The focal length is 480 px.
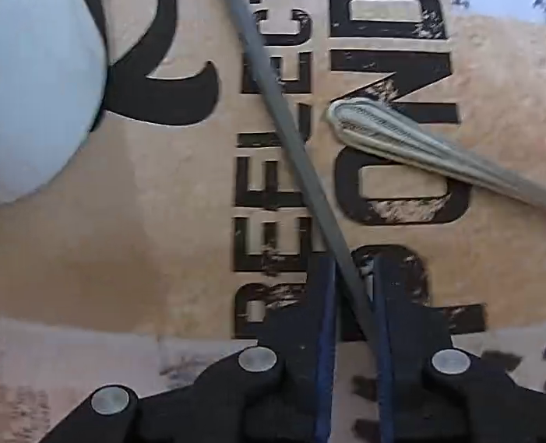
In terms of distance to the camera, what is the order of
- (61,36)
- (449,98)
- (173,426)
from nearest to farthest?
(173,426)
(61,36)
(449,98)

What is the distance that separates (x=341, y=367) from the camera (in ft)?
0.408

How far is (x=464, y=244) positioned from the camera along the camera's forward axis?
5.13 inches

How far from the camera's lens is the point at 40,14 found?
0.344ft

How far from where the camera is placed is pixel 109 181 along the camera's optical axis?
5.63 inches

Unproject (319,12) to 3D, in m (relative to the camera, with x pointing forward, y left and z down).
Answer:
(0.155, -0.015, -0.073)

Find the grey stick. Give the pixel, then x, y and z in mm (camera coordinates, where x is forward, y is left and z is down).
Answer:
(271, 83), at (148, 1, -44)

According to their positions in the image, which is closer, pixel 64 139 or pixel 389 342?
pixel 389 342

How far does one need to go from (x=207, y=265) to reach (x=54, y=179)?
0.194 ft

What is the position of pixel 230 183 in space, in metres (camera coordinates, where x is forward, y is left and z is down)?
(0.140, 0.013, -0.011)

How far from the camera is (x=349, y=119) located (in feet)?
0.465

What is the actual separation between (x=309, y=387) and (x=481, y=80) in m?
0.118

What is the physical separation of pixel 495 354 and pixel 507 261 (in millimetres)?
28

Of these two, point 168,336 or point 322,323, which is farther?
point 168,336

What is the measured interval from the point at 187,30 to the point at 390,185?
8.8cm

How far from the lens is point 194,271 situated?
134mm

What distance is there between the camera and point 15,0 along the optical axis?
92 mm

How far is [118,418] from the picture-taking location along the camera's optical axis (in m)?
0.072
